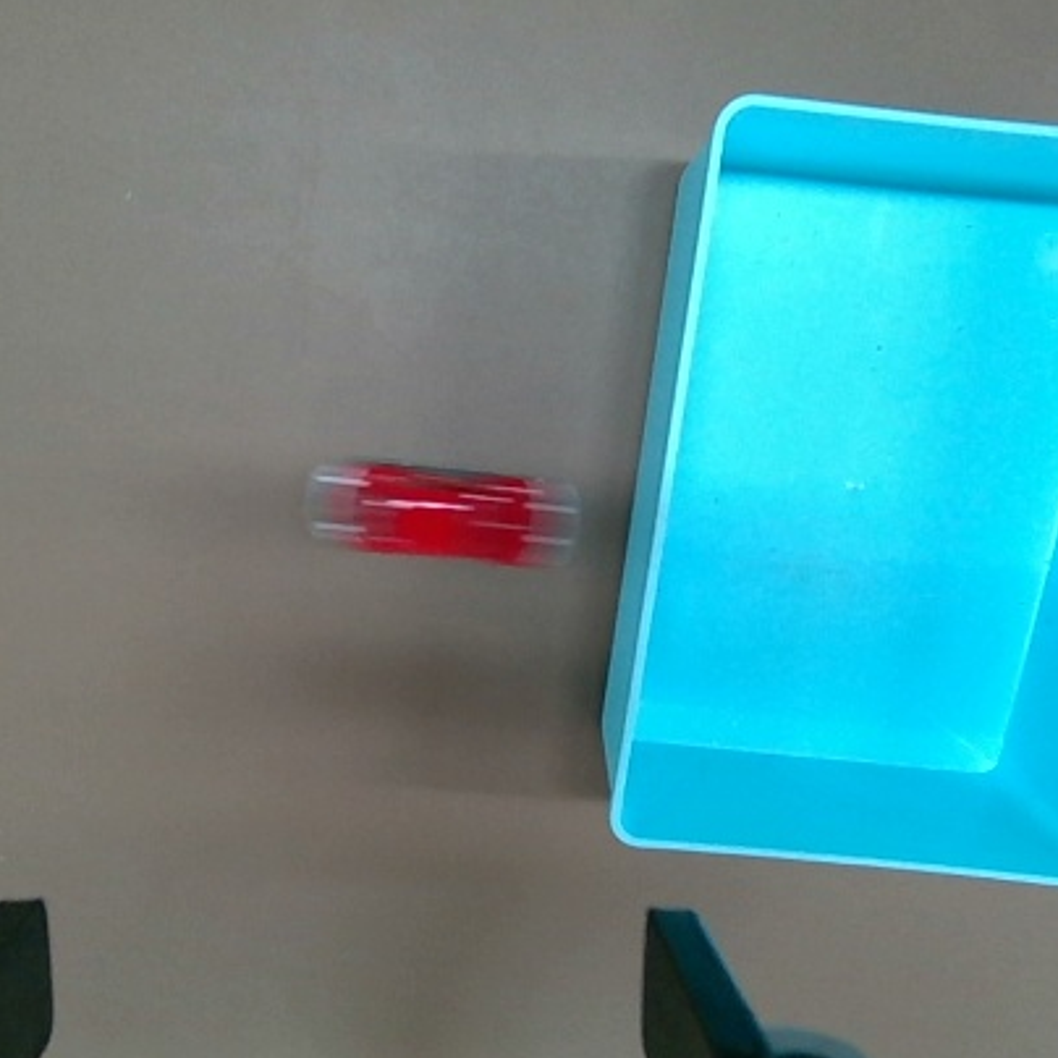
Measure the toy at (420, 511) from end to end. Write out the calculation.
True span: about 13.7 cm
Edges: (311, 502), (572, 524)
Apparent span = sqrt((572 - 311)^2 + (524 - 502)^2) = 262 px
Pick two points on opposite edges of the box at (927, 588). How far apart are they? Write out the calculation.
True span: about 31.9 cm
Edges: (901, 869), (972, 120)
Apparent span = sqrt((972 - 901)^2 + (869 - 120)^2) = 752 px
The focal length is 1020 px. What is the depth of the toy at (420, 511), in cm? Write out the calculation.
Depth = focal length * true span / apparent span = 1020 * 13.7 / 262 = 53.3 cm
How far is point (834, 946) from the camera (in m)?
0.581
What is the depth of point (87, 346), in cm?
51.6
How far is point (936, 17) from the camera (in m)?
0.473
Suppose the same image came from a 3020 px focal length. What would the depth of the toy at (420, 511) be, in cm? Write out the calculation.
Depth = focal length * true span / apparent span = 3020 * 13.7 / 262 = 157.9 cm
